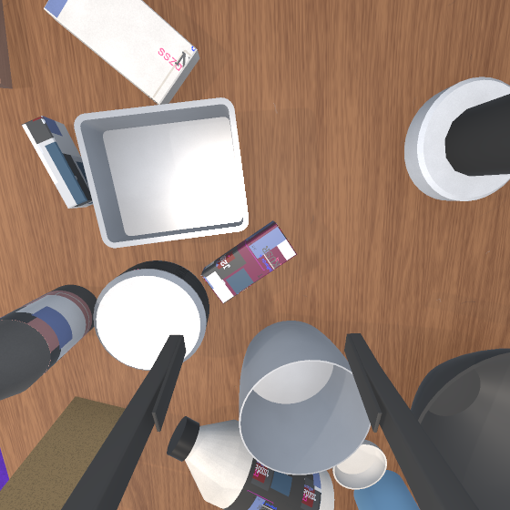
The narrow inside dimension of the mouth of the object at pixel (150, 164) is 8.0 cm.
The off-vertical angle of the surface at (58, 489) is 0°.
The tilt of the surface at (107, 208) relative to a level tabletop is 90°.
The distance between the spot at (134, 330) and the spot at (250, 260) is 10.3 cm.
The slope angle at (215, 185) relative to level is 0°.
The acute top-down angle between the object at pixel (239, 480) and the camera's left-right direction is 35°.
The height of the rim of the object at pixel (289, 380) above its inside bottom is 6.5 cm.
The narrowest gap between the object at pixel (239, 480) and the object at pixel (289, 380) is 1.8 cm.
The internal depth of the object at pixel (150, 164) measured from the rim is 3.1 cm.
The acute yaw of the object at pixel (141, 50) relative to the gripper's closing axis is 40°.
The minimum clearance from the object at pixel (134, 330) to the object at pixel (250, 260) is 0.9 cm.
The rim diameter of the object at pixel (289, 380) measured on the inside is 9.3 cm.
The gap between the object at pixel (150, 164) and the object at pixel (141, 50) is 0.7 cm.
